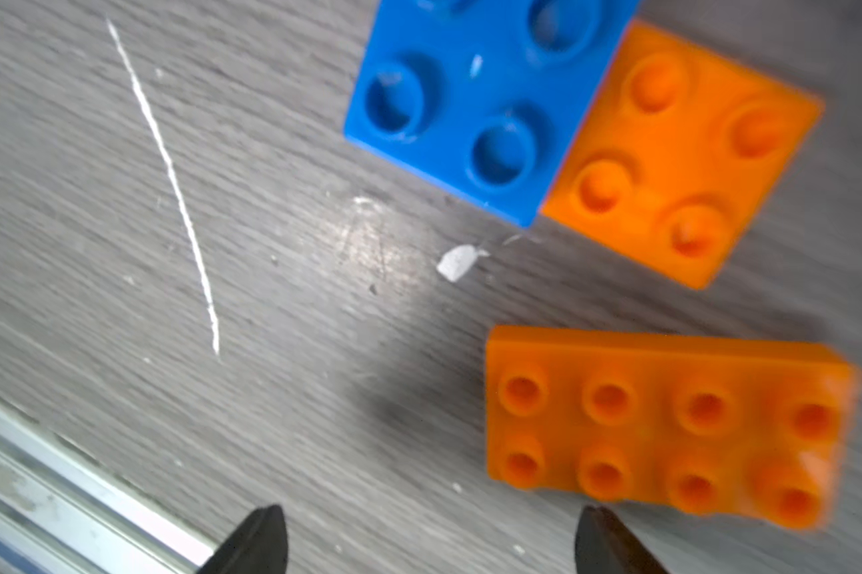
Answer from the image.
1. If the gripper's fingertips can go 220 mm, is the blue brick near x=500, y=19 close enough to reach in a straight line?
yes
2. Assuming the camera doesn't move, which way should the long orange lego brick near x=700, y=425 be pushed sideways so it sits in the horizontal centre of the image?
left
3. From what you can see on screen, is the blue brick near x=500, y=19 up or down from the long orange lego brick near x=700, y=425?
up
